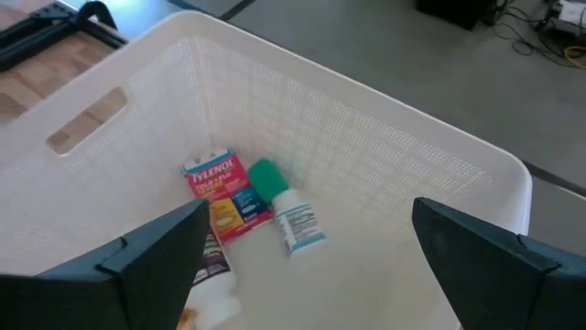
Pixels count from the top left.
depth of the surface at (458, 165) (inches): 10.8
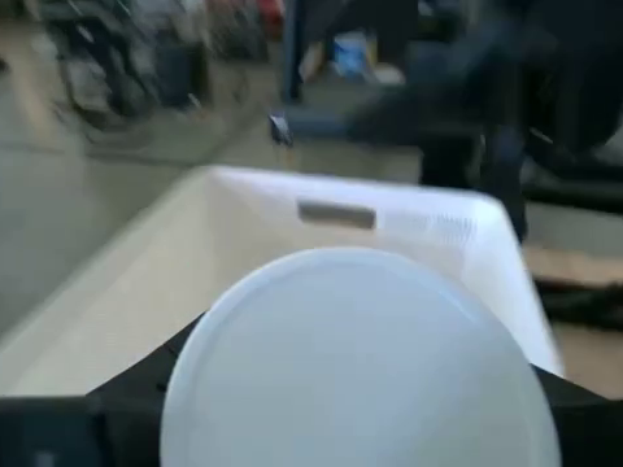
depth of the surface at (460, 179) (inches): 20.2
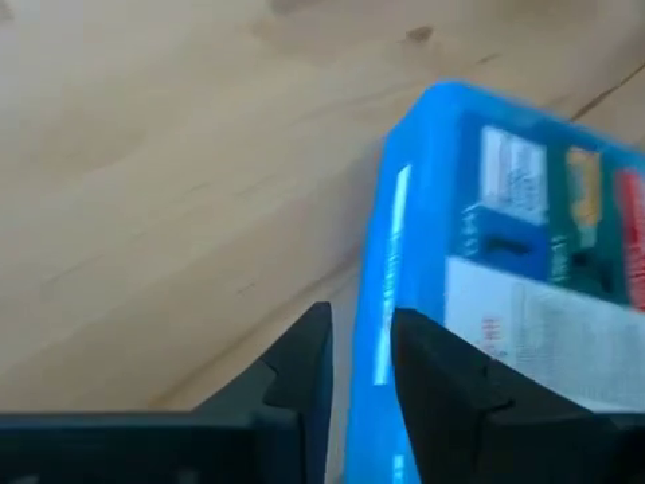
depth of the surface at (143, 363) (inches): 5.4
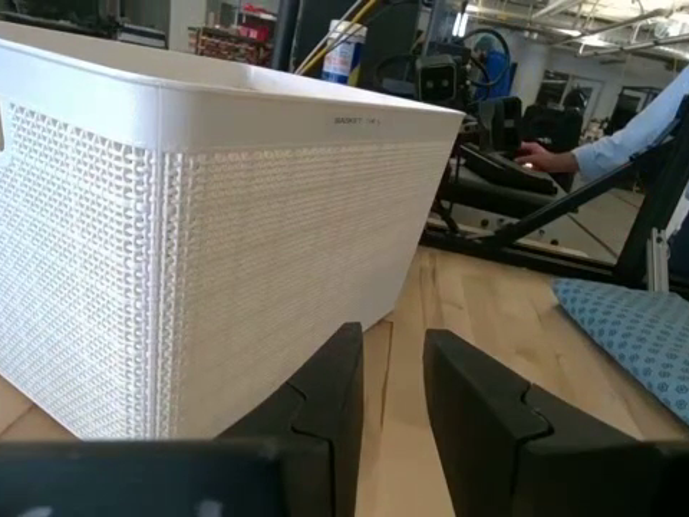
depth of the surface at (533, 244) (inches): 23.9
